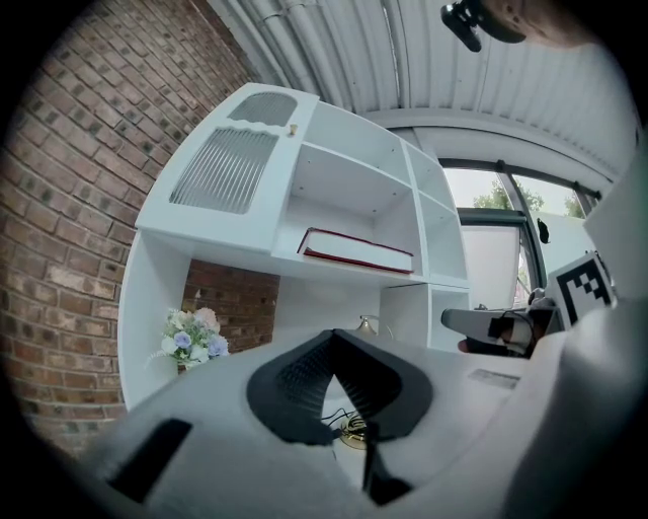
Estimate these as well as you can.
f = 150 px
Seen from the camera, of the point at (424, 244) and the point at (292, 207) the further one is the point at (292, 207).
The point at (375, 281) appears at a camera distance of 41.6 cm.
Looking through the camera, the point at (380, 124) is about 111.9 cm away.
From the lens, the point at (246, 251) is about 25.6 cm away.
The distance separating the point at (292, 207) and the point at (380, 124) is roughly 134.3 cm.
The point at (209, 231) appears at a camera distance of 22.5 cm.
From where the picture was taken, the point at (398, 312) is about 46.5 cm away.
